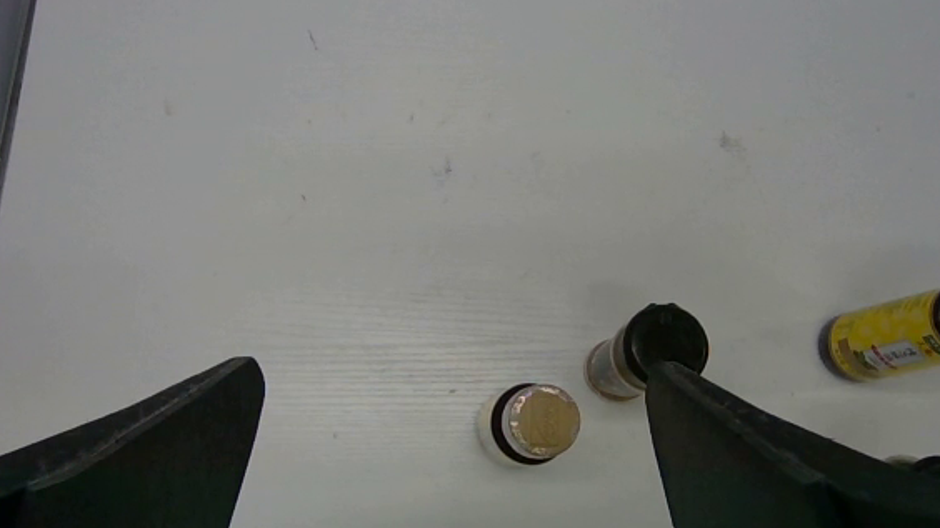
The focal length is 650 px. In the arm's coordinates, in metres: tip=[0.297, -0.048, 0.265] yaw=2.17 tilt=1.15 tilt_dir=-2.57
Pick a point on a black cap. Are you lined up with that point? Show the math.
Black cap: pixel (652, 348)
Where the gripper would land if lowered vertically: (446, 438)
Gap right in the picture ≈ 0.094 m
Gap up in the picture ≈ 0.035 m
Picture right, in the arm's axes = (cos(yaw), sin(yaw)) = (cos(2.17), sin(2.17)) = (-0.564, 0.826)
Picture up, in the arm's axes = (-sin(yaw), cos(yaw)) = (-0.826, -0.564)
Move = gap right · picture right + gap up · picture up = 0.094 · (-0.564, 0.826) + 0.035 · (-0.826, -0.564) = (-0.082, 0.058) m
Goal = tip + move = (0.297, -0.048) + (-0.082, 0.058) = (0.215, 0.010) m
Length of the move = √((-0.082)² + 0.058²) = 0.100 m
Lined up (within 0.02 m)? 0.100 ≥ 0.02, so no
